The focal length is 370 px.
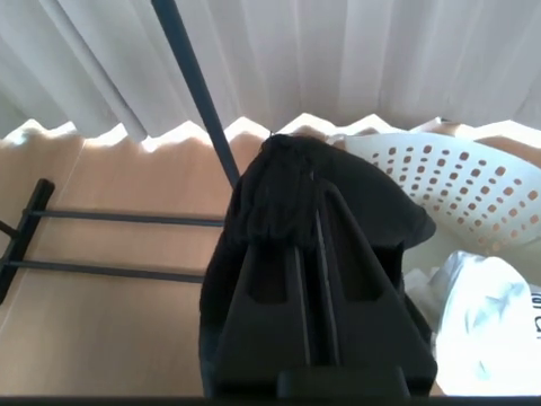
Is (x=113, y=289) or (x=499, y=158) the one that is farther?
(x=113, y=289)

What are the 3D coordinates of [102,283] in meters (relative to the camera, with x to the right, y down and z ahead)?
(-0.465, 0.222, 1.014)

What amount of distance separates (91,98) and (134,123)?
148mm

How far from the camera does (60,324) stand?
0.973 meters

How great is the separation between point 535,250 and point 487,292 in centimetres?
24.1

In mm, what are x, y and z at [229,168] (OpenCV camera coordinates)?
(-68, -58, 614)

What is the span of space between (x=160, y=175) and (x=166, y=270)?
1.065ft

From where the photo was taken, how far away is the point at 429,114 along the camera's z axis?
3.356 ft

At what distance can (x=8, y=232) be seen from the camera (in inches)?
41.67

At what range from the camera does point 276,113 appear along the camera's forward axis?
107.1cm

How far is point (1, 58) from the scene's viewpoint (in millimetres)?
1026

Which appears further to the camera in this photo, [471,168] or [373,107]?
[373,107]

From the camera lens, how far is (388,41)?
862 millimetres

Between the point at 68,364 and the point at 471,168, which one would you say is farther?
the point at 68,364

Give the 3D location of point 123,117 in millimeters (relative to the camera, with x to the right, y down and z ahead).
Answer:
(-442, -257, 1105)

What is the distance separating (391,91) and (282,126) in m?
0.331

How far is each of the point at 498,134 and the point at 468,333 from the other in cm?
81.4

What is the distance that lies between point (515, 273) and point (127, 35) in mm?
954

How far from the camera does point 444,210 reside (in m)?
0.875

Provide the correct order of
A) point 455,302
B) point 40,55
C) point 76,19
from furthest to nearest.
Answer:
point 40,55, point 76,19, point 455,302

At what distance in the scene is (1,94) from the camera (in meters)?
1.207

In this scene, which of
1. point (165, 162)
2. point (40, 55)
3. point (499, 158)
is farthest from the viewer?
point (165, 162)

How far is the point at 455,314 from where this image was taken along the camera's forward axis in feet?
1.677
